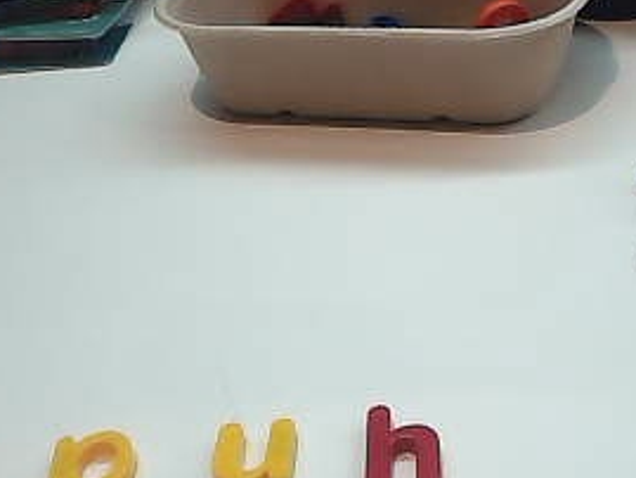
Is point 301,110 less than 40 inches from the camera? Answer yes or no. Yes.
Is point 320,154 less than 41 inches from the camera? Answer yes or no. Yes.
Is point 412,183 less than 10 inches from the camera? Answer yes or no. No.
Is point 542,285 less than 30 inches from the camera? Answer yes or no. Yes.
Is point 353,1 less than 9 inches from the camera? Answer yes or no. No.
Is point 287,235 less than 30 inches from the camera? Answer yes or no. Yes.
